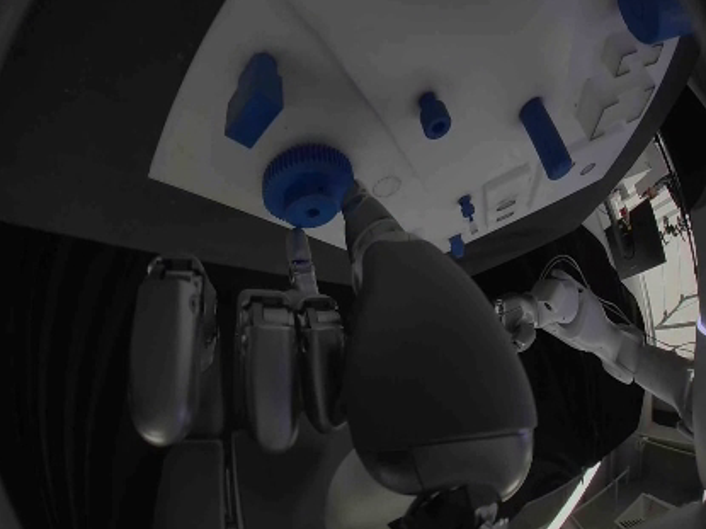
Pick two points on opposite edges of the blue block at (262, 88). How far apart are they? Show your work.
Physical size ≈ 3.1 cm
Edge pixels: (240, 143), (275, 58)
Size in pixels = sqrt((275 - 240)^2 + (143 - 58)^2) = 92 px
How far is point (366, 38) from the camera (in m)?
0.064
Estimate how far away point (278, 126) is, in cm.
10.4
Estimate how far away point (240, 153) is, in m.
0.112
